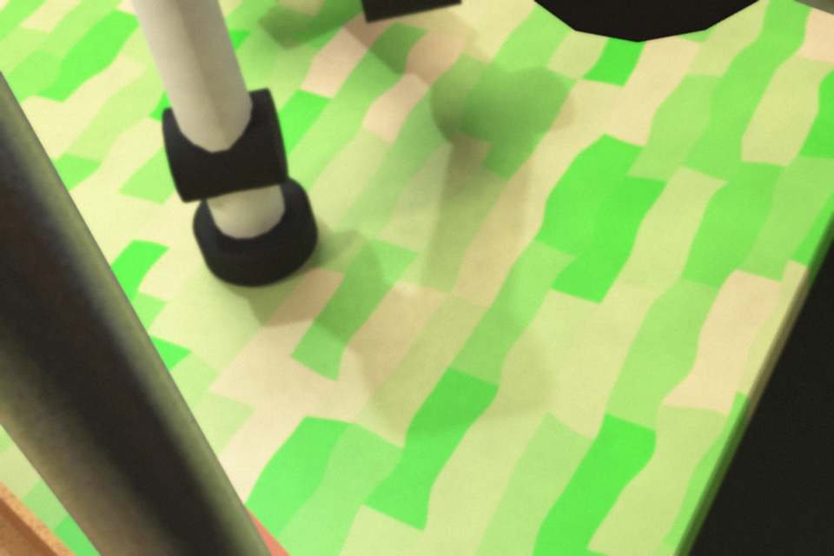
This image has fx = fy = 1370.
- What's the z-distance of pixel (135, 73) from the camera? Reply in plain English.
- The distance from the camera to pixel (135, 73) is 109.8 centimetres.
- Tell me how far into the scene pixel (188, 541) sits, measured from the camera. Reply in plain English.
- Along the camera's viewing axis, pixel (188, 541) is 43.3 centimetres out.
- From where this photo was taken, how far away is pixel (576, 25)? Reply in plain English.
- The scene depth at pixel (576, 25) is 28.3 centimetres.
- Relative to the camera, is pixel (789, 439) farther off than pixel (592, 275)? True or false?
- true
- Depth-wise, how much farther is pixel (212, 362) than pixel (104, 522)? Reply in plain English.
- Relative to pixel (104, 522), pixel (212, 362) is further back by 48.6 centimetres.
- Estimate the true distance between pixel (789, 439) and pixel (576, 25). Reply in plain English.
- The estimated distance from pixel (576, 25) to pixel (789, 439) is 128.1 centimetres.
